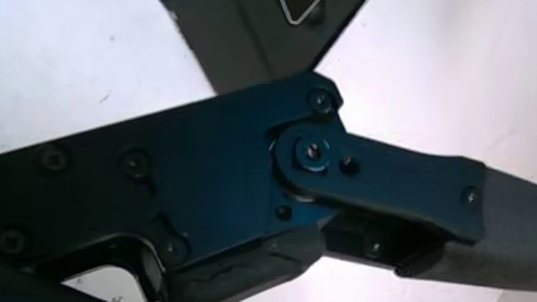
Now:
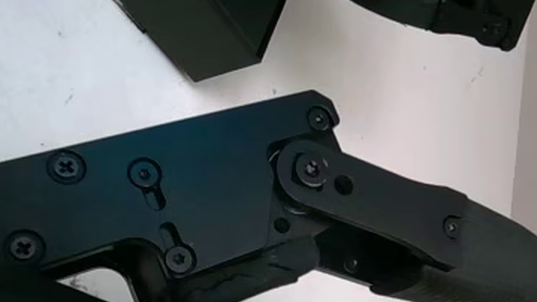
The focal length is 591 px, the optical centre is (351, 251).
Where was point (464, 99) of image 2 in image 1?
[487, 153]
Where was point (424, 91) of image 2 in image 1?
[449, 140]
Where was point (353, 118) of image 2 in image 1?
hidden
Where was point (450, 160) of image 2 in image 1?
hidden
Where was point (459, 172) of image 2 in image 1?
hidden
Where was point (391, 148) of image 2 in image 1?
hidden
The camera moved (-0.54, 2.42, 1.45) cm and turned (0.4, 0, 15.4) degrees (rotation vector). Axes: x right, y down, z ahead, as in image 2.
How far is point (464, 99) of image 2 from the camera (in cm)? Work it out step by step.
In image 1: (487, 153)
Lens distortion: small
Corrected for the turn = (487, 153) rotated by (-0.4, 0, -15.4) degrees = (457, 125)
Disparity in y = 125 - 99 = 26 px
Pixels from centre = 125 - 251 = -126 px
Depth = (focal length · move down - pixels from centre · move ahead) / disparity = (591 · 2.42 - (-126) · 1.45) / 26 = (1430.22 - (-182.7)) / 26 = 1612.92 / 26 = 62.0 cm
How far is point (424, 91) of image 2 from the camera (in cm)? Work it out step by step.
In image 1: (449, 140)
Lens distortion: small
Corrected for the turn = (449, 140) rotated by (-0.4, 0, -15.4) degrees = (416, 122)
Disparity in y = 122 - 91 = 31 px
Pixels from centre = 122 - 251 = -129 px
Depth = (focal length · move down - pixels from centre · move ahead) / disparity = (591 · 2.42 - (-129) · 1.45) / 31 = (1430.22 - (-187.05)) / 31 = 1617.27 / 31 = 52.2 cm
